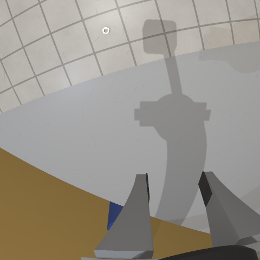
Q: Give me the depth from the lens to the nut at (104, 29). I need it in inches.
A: That's 10.2 in.
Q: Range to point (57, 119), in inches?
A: 13.6 in, roughly.
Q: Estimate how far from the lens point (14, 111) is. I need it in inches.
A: The camera is 13.2 in from point (14, 111).
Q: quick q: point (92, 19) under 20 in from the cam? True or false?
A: True
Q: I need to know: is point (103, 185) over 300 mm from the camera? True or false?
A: True
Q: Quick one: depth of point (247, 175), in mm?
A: 420 mm.
